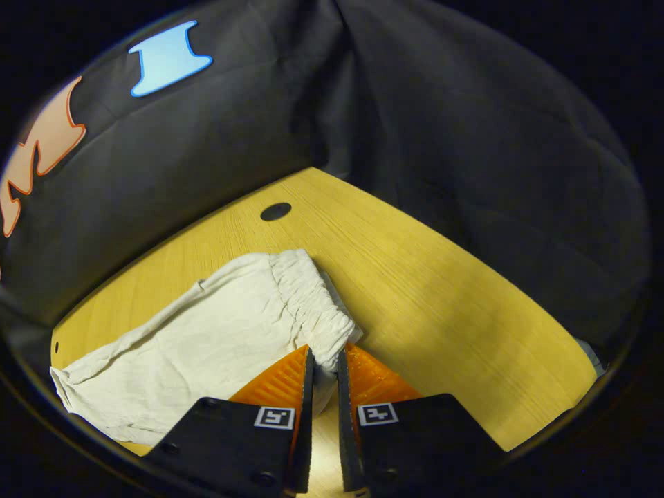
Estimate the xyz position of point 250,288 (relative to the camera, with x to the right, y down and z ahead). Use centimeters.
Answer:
(-7.7, 4.3, 19.6)

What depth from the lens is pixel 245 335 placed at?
0.550 ft

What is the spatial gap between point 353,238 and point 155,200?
38.8 cm

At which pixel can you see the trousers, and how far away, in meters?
(203,346), 0.161 meters

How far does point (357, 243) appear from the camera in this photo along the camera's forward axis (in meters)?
0.255

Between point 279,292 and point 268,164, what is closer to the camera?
point 279,292

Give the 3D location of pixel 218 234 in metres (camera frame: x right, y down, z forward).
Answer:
(-0.194, -0.030, 0.342)

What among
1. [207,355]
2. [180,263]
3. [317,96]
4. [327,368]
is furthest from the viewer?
[317,96]

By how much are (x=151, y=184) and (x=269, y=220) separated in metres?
0.262

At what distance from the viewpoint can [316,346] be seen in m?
0.124

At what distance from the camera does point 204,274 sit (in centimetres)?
26.5

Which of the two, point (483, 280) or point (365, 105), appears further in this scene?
point (365, 105)

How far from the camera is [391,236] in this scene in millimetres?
251

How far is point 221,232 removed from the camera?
13.52 inches

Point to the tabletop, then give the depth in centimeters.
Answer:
[445,290], 18.0 centimeters

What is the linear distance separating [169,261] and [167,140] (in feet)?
0.836

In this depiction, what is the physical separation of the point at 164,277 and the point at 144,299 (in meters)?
0.055

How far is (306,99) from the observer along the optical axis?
380 mm

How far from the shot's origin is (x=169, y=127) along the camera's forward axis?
0.852 ft
